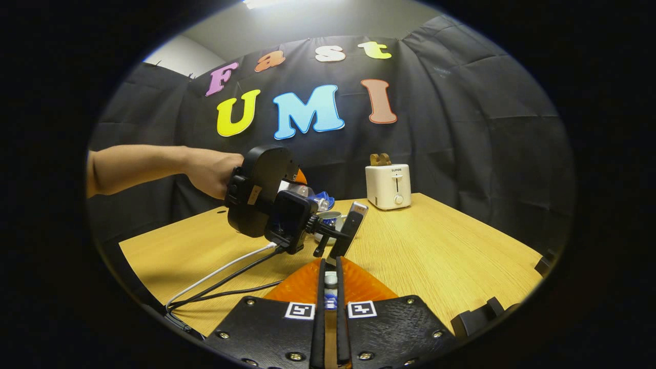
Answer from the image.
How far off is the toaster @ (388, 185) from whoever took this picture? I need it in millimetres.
Approximately 500 mm

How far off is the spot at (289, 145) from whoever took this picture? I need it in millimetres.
Approximately 740 mm

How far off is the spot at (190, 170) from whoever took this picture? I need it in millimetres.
Approximately 155 mm

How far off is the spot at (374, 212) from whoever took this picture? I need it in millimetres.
Approximately 517 mm

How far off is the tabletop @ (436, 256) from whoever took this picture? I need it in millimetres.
Approximately 213 mm

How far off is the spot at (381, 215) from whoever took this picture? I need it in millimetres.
Approximately 485 mm

